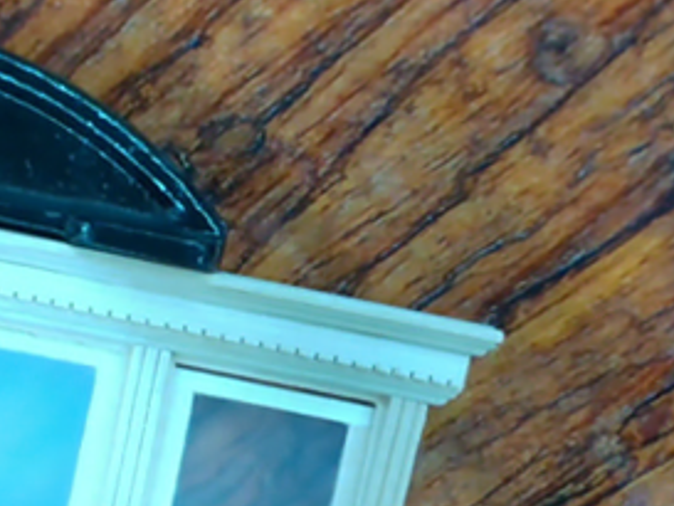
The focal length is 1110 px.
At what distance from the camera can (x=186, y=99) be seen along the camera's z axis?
0.280 metres

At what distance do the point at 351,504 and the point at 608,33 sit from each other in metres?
0.135

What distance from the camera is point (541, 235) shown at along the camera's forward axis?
0.291 metres

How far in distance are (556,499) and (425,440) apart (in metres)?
0.038

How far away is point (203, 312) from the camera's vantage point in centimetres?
26.3

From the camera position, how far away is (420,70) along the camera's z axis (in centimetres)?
28.5

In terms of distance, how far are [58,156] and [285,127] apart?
5.8 centimetres

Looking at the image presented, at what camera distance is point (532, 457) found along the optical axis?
296 millimetres

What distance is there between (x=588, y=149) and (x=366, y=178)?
0.186 ft

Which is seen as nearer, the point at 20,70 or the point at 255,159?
the point at 20,70

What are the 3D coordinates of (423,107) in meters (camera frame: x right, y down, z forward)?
(0.022, -0.037, 0.286)

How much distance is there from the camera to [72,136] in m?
0.260

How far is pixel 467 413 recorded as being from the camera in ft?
0.963

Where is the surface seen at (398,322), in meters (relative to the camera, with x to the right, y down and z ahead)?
(0.015, 0.016, 0.267)

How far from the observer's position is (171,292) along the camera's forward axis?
0.261m

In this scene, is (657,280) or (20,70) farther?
(657,280)

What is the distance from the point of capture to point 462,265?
0.290 meters

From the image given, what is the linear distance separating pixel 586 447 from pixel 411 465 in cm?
5.0

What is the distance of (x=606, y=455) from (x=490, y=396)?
34 mm

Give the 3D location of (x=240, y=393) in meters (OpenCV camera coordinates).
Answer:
(-0.024, 0.035, 0.276)
